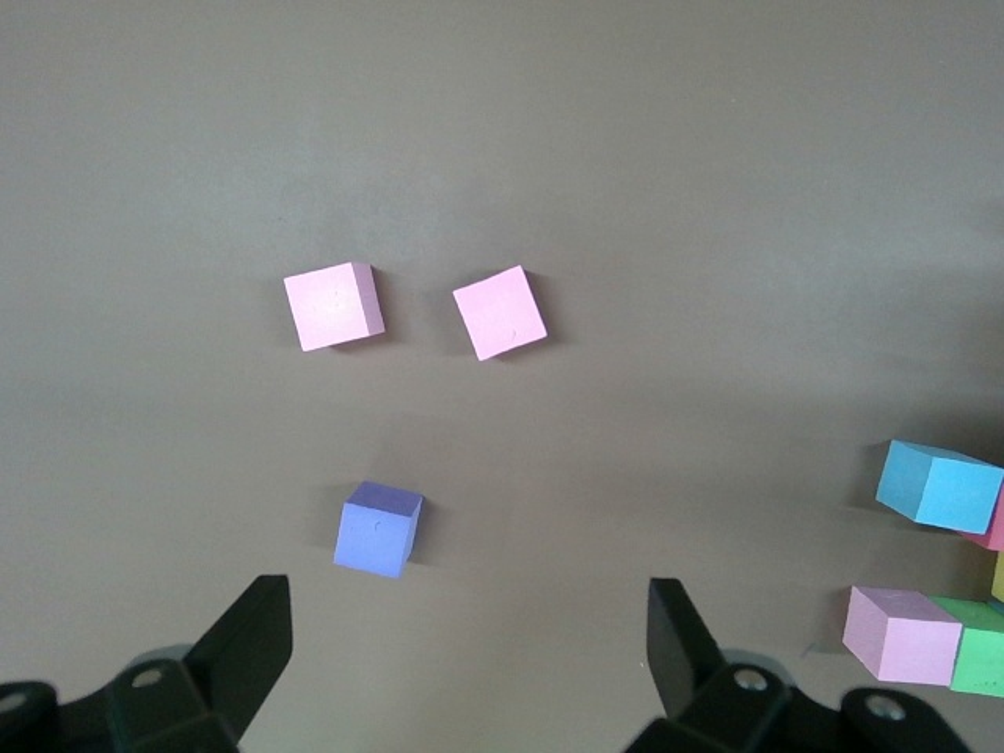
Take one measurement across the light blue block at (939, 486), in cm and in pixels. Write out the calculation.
True size ≈ 6.3 cm
Opposite edges: (929, 524), (949, 451)
Size in the image = sqrt((949 - 929)^2 + (524 - 451)^2) = 76 px
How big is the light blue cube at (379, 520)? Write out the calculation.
True size ≈ 7.8 cm
Opposite edges: (367, 570), (388, 486)
Size in the image = sqrt((388 - 367)^2 + (570 - 486)^2) = 87 px
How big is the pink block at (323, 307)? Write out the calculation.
True size ≈ 7.2 cm
Opposite edges: (293, 315), (376, 295)
Size in the image = sqrt((376 - 293)^2 + (315 - 295)^2) = 85 px
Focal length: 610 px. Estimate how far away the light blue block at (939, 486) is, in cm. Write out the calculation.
Depth = focal length * true size / size in the image = 610 * 6.3 / 76 = 50.6 cm
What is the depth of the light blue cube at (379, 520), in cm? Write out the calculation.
Depth = focal length * true size / size in the image = 610 * 7.8 / 87 = 54.7 cm
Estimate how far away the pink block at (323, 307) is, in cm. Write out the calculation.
Depth = focal length * true size / size in the image = 610 * 7.2 / 85 = 51.7 cm
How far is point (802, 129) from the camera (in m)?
0.53
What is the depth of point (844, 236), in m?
0.54
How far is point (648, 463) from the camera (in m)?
0.57
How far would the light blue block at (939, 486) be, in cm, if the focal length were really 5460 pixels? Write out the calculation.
Depth = focal length * true size / size in the image = 5460 * 6.3 / 76 = 452.6 cm
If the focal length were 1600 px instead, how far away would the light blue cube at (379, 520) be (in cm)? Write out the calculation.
Depth = focal length * true size / size in the image = 1600 * 7.8 / 87 = 143.4 cm
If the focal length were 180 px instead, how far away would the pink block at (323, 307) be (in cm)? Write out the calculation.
Depth = focal length * true size / size in the image = 180 * 7.2 / 85 = 15.2 cm
